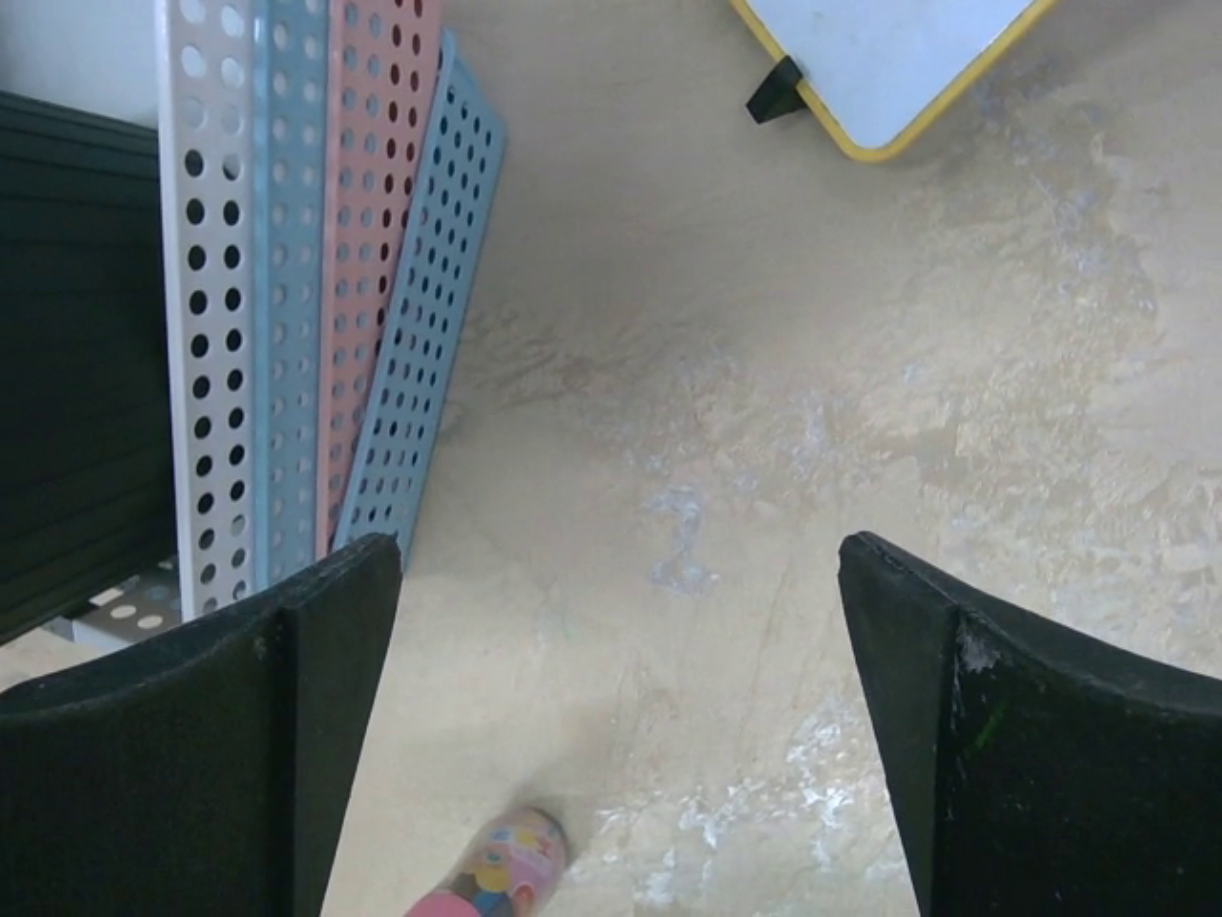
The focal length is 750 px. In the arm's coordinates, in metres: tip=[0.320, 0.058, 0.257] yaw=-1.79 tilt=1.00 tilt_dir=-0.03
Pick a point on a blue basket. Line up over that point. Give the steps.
Blue basket: at (464, 142)
Where the gripper would land: (755, 537)
Offset right in the image ~ -0.137 m
Offset up in the image ~ 0.200 m
Image right, in the arm's axes = (cos(yaw), sin(yaw)) = (cos(-1.79), sin(-1.79)) = (-0.217, -0.976)
Image up, in the arm's axes = (-sin(yaw), cos(yaw)) = (0.976, -0.217)
Move = offset right * image right + offset up * image up = -0.137 * (-0.217, -0.976) + 0.200 * (0.976, -0.217) = (0.225, 0.090) m
Target = tip + move = (0.320, 0.058) + (0.225, 0.090) = (0.545, 0.148) m
Distance to move = sqrt(0.225**2 + 0.090**2) = 0.242 m
Already lined up (within 0.02 m)? 0.242 >= 0.02, so no
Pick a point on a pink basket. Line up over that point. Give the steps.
Pink basket: at (384, 42)
Where the gripper would land: (755, 537)
Offset right in the image ~ -0.130 m
Offset up in the image ~ 0.200 m
Image right, in the arm's axes = (cos(yaw), sin(yaw)) = (cos(-1.79), sin(-1.79)) = (-0.217, -0.976)
Image up, in the arm's axes = (-sin(yaw), cos(yaw)) = (0.976, -0.217)
Move = offset right * image right + offset up * image up = -0.130 * (-0.217, -0.976) + 0.200 * (0.976, -0.217) = (0.223, 0.083) m
Target = tip + move = (0.320, 0.058) + (0.223, 0.083) = (0.543, 0.141) m
Distance to move = sqrt(0.223**2 + 0.083**2) = 0.238 m
Already lined up (within 0.02 m)? 0.238 >= 0.02, so no
